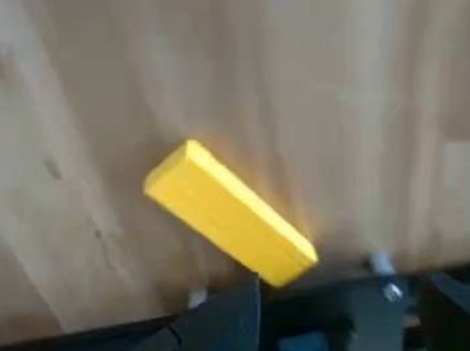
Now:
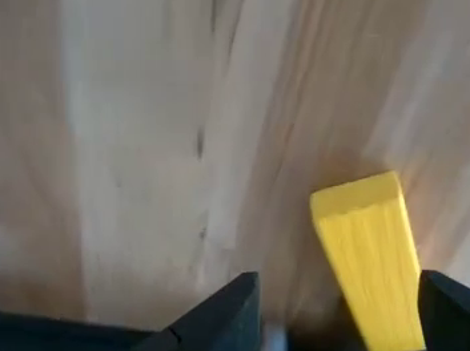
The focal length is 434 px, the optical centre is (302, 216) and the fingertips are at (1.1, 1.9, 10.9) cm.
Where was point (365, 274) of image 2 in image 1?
[210, 219]
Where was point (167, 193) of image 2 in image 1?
[55, 211]
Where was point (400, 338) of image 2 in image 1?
[280, 262]
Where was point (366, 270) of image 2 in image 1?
[208, 216]
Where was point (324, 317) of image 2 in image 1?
[226, 268]
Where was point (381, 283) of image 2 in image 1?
[226, 222]
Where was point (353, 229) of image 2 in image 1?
[174, 188]
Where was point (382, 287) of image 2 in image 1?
[230, 225]
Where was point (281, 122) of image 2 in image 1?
[89, 131]
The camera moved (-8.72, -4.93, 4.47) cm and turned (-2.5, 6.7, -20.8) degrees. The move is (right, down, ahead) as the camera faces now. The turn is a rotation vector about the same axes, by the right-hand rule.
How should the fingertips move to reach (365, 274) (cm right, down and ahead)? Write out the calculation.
In image 1: (210, 219)
Lens distortion: small
Without the rotation = (210, 219) rotated by (2.5, -6.7, 20.8) degrees = (165, 157)
Shift in x = 165 - 365 = -200 px
Pixels from centre = 165 - 302 = -137 px
Depth = (focal length * move right - pixels from centre * move ahead) / shift = (434 * (-8.72) - (-137) * 4.47) / (-200) = (-3784.48 - (-612.39)) / (-200) = -3172.09 / (-200) = 15.9 cm
Right of the camera = (x - centre x) * depth / focal length = (365 - 302) * 15.9 / 434 = 2.3 cm
Down from the camera = (y - centre y) * depth / focal length = (274 - 216) * 15.9 / 434 = 2.1 cm
Offset = (right, down, depth) - fingertips = (2.3, 2.1, 15.9) - (1.1, 1.9, 10.9) = (1.2, 0.2, 5.0) cm
Would closing now pinch that exact spot? no
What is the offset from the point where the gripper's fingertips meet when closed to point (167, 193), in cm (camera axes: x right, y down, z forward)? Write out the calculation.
In image 1: (55, 211)
Lens distortion: small
Without the rotation = (55, 211) rotated by (2.5, -6.7, 20.8) degrees = (5, 87)
Shift in x = 5 - 167 = -162 px
Pixels from centre = 5 - 302 = -297 px
Depth = (focal length * move right - pixels from centre * move ahead) / shift = (434 * (-8.72) - (-297) * 4.47) / (-162) = (-3784.48 - (-1327.59)) / (-162) = -2456.89 / (-162) = 15.2 cm
Right of the camera = (x - centre x) * depth / focal length = (167 - 302) * 15.2 / 434 = -4.7 cm
Down from the camera = (y - centre y) * depth / focal length = (193 - 216) * 15.2 / 434 = -0.8 cm
Offset = (right, down, depth) - fingertips = (-4.7, -0.8, 15.2) - (1.1, 1.9, 10.9) = (-5.8, -2.7, 4.3) cm
Would closing now pinch that exact spot? no
